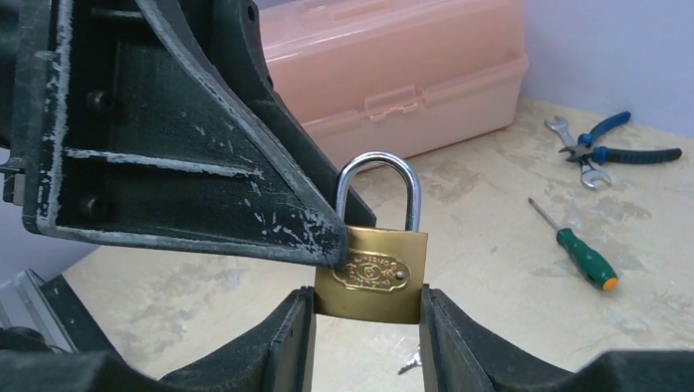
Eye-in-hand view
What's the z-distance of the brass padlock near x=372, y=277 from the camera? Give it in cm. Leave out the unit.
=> 14.2
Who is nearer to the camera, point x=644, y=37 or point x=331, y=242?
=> point x=331, y=242
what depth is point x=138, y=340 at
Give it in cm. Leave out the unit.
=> 51.8
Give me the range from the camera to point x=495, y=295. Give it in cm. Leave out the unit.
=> 46.1
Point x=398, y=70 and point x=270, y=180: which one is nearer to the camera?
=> point x=270, y=180
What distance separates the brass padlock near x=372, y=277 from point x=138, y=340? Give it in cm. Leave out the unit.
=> 47.6
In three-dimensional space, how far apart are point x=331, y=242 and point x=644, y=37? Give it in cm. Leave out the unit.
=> 63.7
